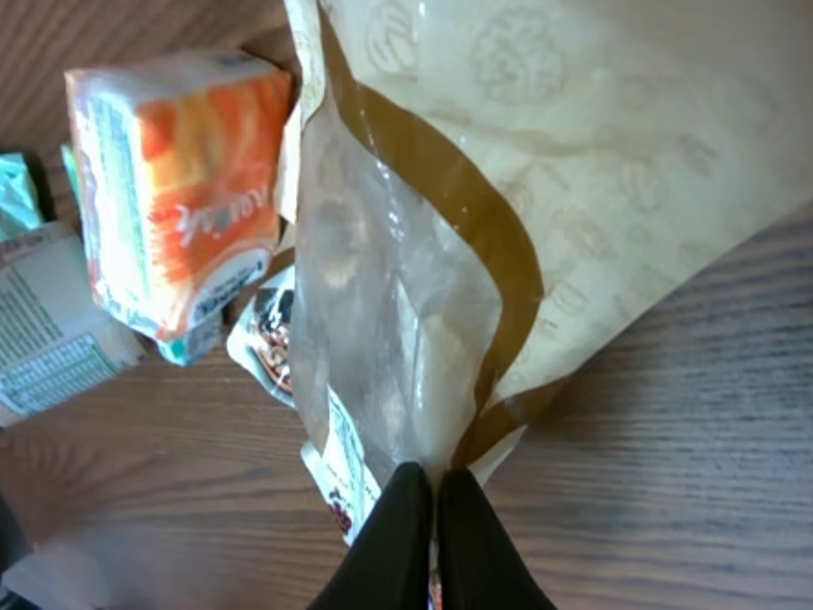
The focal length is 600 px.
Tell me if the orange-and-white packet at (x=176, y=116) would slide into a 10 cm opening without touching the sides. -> Yes
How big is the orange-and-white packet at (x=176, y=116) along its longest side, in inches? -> 3.0
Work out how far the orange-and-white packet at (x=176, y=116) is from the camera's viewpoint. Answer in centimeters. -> 15.0
